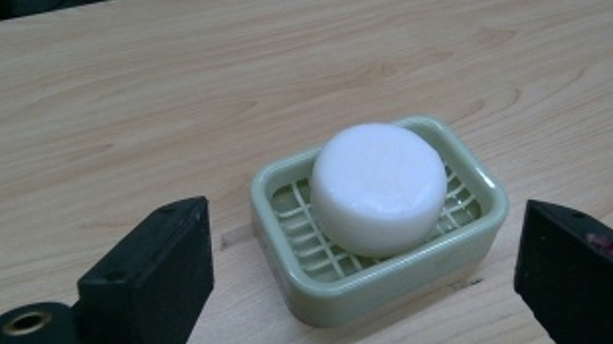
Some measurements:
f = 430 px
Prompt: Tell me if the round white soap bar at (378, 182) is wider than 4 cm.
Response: yes

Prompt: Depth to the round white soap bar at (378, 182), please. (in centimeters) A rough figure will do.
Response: about 20 cm

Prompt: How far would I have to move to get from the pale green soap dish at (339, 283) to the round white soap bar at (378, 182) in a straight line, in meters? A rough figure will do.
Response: about 0.05 m

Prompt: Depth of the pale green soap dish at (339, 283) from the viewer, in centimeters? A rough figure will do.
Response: about 19 cm

